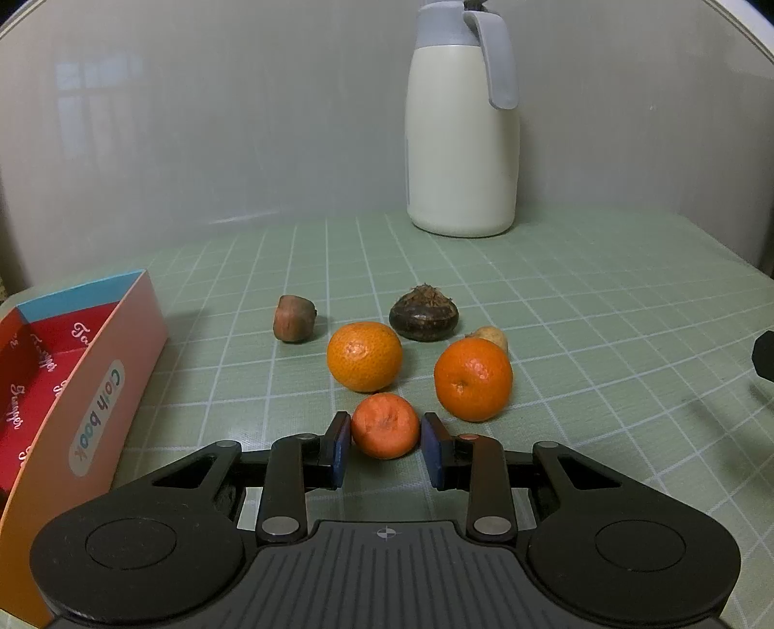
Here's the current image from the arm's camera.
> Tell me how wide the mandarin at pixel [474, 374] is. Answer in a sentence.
Width-wise, the mandarin at pixel [474, 374] comes in at 3.7cm.
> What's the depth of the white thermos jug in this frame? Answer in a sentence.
From the viewpoint of this photo, the white thermos jug is 28.0cm away.
